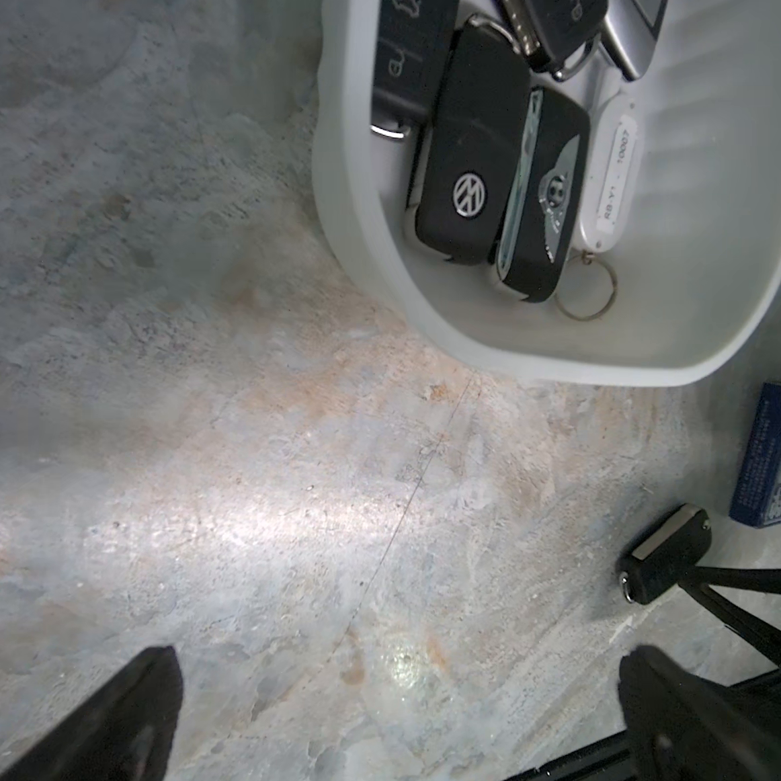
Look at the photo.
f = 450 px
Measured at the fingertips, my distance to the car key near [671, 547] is 229 millimetres.
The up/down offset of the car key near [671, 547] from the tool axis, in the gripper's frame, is 96 millimetres down.
